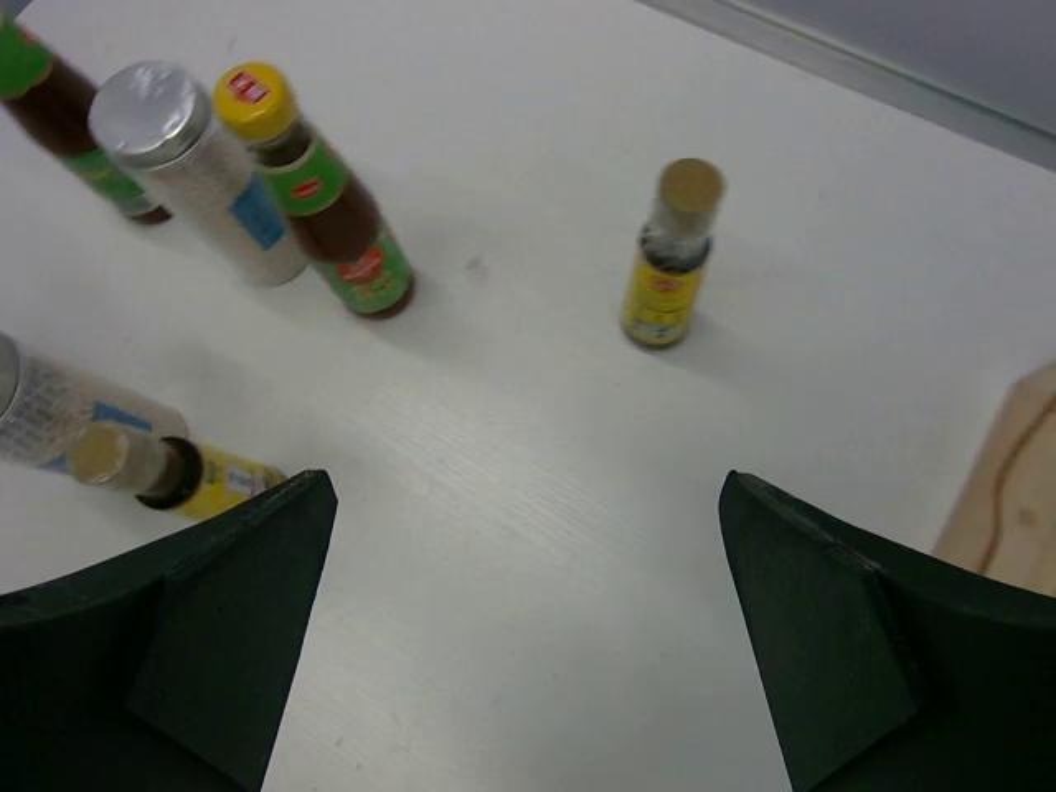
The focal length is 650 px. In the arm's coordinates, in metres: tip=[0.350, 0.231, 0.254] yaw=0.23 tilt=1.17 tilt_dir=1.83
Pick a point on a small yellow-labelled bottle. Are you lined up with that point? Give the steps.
Small yellow-labelled bottle: at (677, 231)
Going straight down, the gripper lands at: (557, 559)
Error right in the image ≈ 0.061 m
Error up in the image ≈ 0.135 m
Image right, in the arm's axes = (cos(yaw), sin(yaw)) = (cos(0.23), sin(0.23)) = (0.974, 0.228)
Image up, in the arm's axes = (-sin(yaw), cos(yaw)) = (-0.228, 0.974)
Move = error right × image right + error up × image up = 0.061 × (0.974, 0.228) + 0.135 × (-0.228, 0.974) = (0.029, 0.145) m
Goal = tip + move = (0.350, 0.231) + (0.029, 0.145) = (0.379, 0.376) m
Distance to move = √(0.029² + 0.145²) = 0.148 m
Lined up (within 0.02 m)? 0.148 ≥ 0.02, so no
